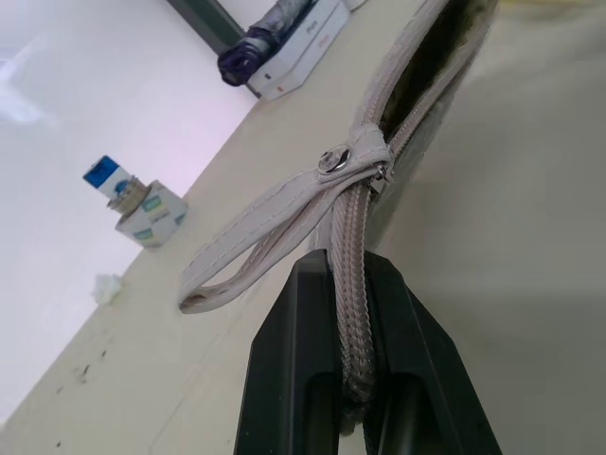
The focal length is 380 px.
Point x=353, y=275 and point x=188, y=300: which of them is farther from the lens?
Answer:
point x=188, y=300
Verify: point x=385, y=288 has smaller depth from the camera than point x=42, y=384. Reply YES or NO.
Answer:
YES
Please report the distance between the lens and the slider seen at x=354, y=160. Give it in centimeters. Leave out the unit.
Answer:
7.9
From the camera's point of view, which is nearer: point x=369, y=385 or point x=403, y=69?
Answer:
point x=369, y=385
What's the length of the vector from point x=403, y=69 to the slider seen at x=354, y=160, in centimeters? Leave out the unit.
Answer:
3.6
